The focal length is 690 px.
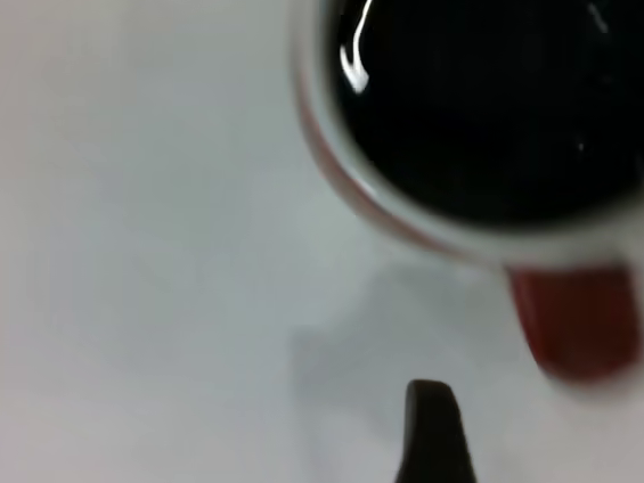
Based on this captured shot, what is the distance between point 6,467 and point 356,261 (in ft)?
0.477

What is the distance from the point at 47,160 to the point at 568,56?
0.552 feet

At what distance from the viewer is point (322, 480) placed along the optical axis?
0.242 metres

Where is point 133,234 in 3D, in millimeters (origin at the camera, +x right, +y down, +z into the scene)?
(-63, -2, 231)

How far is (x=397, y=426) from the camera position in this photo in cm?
23.7

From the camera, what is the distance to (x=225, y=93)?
22.2 centimetres

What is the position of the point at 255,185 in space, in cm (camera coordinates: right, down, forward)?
(-2.2, -1.8, 22.6)

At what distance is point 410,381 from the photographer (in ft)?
0.765

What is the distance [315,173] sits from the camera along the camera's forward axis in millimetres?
224

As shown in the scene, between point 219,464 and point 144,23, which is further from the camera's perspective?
point 219,464

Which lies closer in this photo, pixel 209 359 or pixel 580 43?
pixel 580 43

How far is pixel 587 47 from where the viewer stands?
0.212 meters

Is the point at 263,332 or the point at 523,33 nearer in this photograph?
the point at 523,33

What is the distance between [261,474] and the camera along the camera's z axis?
243 mm

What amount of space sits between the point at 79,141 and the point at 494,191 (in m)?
0.134

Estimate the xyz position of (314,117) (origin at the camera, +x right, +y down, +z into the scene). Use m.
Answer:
(-0.003, -0.040, 0.221)

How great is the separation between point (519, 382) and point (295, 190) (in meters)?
0.097

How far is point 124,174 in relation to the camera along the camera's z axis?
22.8 cm

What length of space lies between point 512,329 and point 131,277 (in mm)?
128

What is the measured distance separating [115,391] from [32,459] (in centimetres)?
4.1

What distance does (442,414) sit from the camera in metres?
0.109
